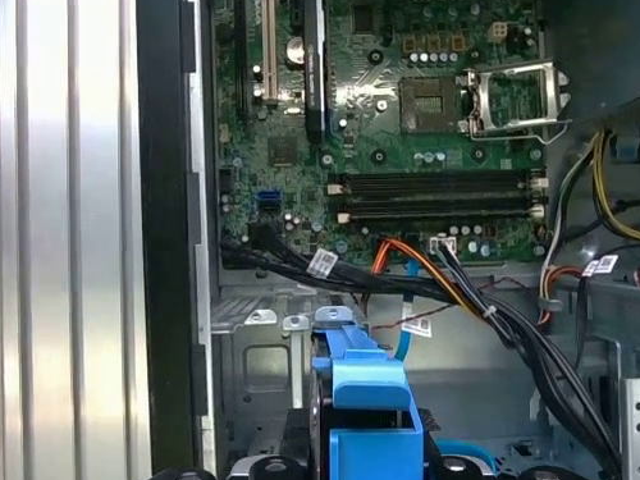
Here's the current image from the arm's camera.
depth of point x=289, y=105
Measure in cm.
37.8 cm.
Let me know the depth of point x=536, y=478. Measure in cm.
Approximately 11.3 cm.
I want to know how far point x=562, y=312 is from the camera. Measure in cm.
About 35.4 cm from the camera.
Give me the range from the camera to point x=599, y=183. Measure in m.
0.356 m.
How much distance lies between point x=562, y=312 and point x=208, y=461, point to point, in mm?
Approximately 259 mm.
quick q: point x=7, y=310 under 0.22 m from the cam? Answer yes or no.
No.
